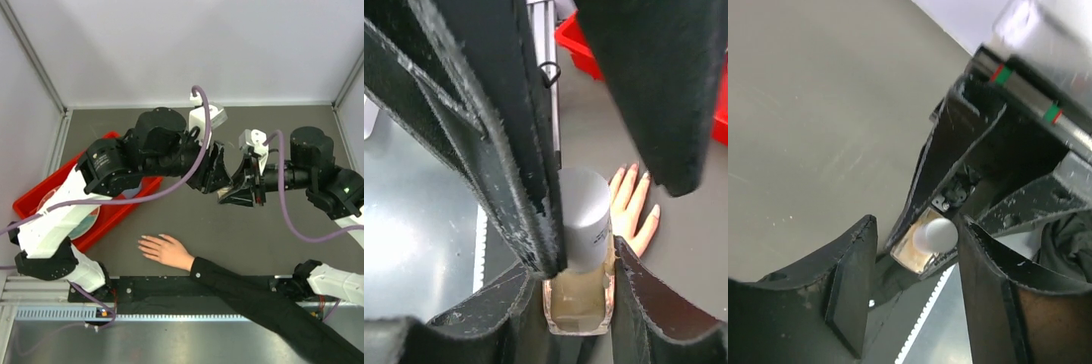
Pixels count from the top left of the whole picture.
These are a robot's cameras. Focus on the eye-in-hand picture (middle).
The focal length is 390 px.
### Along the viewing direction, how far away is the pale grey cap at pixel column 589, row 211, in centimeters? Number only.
8.3

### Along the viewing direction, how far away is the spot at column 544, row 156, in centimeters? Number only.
6.6

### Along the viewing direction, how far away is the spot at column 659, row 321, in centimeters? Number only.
7.4

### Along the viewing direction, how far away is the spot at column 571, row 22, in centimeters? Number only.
62.7

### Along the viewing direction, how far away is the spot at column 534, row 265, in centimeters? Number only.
8.7

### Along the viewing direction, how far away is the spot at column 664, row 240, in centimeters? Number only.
49.3

